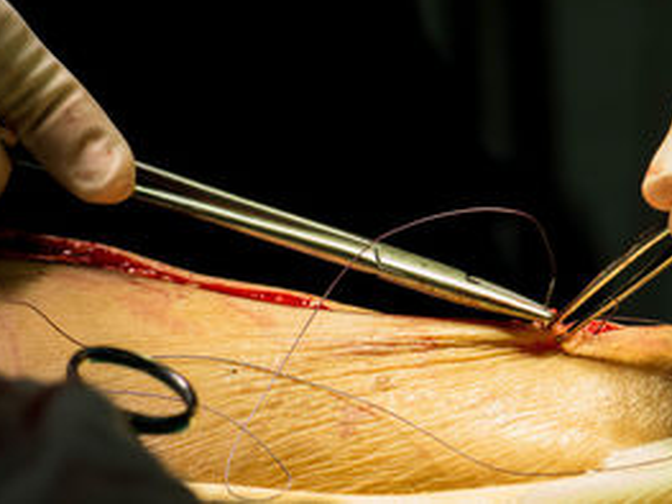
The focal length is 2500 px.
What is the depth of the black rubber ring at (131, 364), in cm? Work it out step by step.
Opposite edges: (82, 346), (184, 429)
Physical size ≈ 3.0 cm
Apparent size = sqrt((184 - 82)^2 + (429 - 346)^2) = 132 px
Depth = focal length * physical size / apparent size = 2500 * 3.0 / 132 = 56.8 cm
